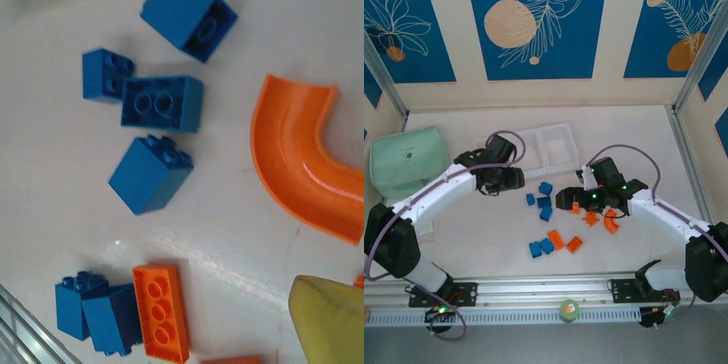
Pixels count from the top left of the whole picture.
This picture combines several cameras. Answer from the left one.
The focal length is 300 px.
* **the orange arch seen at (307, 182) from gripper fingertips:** 10.1 centimetres
